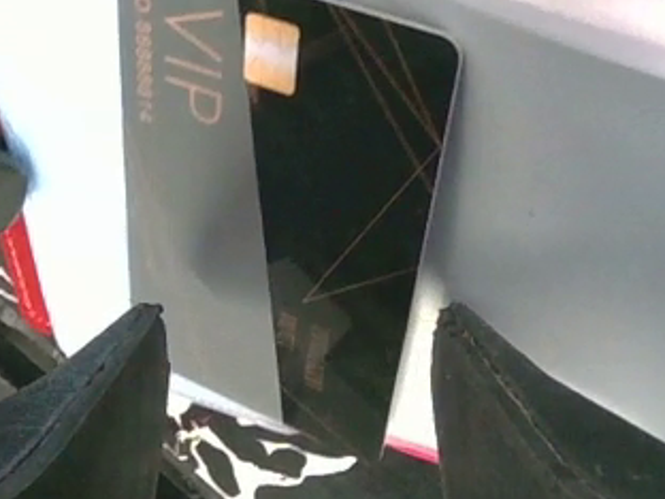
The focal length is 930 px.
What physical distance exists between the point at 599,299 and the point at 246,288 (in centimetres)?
5.9

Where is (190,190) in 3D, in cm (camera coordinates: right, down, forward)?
(-2.4, -1.0, 15.4)

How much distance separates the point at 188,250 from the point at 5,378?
10.9cm

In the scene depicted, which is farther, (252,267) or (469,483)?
(252,267)

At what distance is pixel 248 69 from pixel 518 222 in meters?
0.046

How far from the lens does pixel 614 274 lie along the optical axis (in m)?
0.135

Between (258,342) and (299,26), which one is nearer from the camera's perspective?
(299,26)

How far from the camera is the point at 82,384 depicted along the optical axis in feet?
0.343

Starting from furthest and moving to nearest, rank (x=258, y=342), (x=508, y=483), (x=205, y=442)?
(x=205, y=442) → (x=258, y=342) → (x=508, y=483)

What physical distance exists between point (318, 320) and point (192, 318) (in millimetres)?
27

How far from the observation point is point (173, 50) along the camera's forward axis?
0.139 meters

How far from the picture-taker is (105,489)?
10.1cm

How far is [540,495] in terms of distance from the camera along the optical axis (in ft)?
0.262

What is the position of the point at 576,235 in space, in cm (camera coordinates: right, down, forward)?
(3.5, -0.2, 13.4)

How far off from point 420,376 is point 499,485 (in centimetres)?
6.6

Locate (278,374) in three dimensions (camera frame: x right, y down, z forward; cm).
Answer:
(-1.0, 2.3, 17.0)

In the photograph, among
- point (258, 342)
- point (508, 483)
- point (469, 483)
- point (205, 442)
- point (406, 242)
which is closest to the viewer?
point (508, 483)

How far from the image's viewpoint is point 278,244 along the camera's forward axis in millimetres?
152

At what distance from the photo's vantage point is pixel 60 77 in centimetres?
15.5

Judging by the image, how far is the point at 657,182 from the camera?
0.125 metres

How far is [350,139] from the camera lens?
13.6cm

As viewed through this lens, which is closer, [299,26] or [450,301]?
[299,26]

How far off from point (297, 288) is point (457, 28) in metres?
0.053
